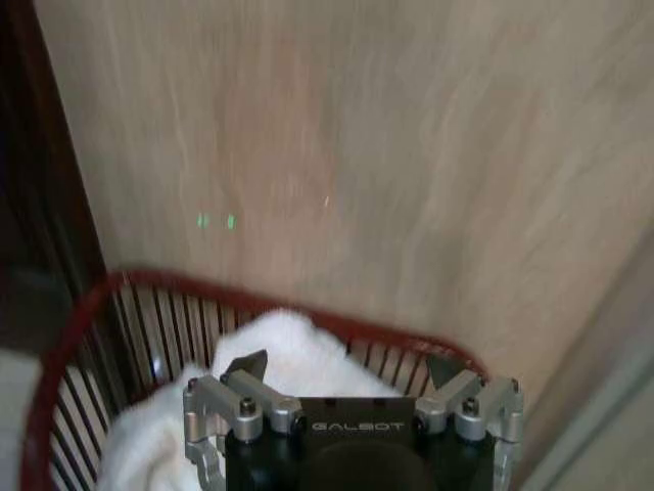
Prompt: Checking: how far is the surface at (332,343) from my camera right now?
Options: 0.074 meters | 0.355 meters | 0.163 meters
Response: 0.355 meters

